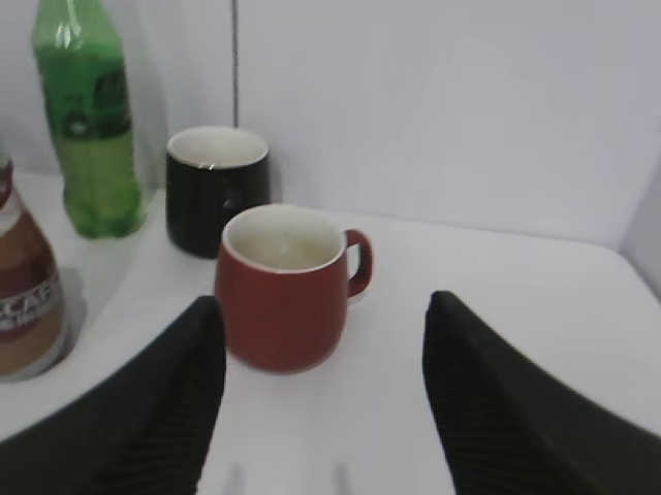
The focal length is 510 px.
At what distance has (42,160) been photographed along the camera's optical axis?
0.56 metres

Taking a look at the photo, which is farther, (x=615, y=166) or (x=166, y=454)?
(x=615, y=166)

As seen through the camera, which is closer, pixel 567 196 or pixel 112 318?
pixel 112 318

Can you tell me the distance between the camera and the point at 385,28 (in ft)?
1.52

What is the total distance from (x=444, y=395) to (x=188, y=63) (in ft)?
1.53

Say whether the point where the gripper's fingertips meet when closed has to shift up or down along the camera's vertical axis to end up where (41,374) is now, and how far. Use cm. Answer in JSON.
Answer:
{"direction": "down", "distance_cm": 6.8}

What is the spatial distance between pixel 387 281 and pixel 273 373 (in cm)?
14.4

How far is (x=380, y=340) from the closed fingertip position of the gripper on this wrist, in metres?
0.27

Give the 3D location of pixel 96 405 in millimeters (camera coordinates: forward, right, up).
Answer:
(76, -35, -26)

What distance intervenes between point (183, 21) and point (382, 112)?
0.21m

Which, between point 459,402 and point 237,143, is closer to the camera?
point 459,402

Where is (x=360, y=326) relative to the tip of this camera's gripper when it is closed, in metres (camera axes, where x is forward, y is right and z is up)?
(0.269, 0.023, -0.050)

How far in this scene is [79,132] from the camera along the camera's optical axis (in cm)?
40.1

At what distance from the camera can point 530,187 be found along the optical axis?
54.0 centimetres

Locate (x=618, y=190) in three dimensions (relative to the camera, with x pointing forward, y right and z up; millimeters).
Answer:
(532, 297, 40)

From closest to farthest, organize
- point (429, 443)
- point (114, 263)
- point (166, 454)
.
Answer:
point (166, 454), point (429, 443), point (114, 263)

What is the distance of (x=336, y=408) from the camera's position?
1.066 ft

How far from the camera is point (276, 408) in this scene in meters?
0.32

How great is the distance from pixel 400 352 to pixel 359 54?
27.8 centimetres

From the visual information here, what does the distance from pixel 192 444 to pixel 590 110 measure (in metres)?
0.50

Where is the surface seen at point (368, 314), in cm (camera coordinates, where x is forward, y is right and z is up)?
(40.4, 2.8, -6.8)

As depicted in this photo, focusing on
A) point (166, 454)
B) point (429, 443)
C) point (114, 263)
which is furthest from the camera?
point (114, 263)

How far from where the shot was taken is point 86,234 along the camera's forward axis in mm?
456

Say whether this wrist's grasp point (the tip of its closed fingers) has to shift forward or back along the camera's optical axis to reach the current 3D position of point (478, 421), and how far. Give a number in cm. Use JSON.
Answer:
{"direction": "back", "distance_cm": 3.5}

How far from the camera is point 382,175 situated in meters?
0.55

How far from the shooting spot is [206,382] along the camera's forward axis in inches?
4.08

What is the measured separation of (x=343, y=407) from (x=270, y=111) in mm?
312
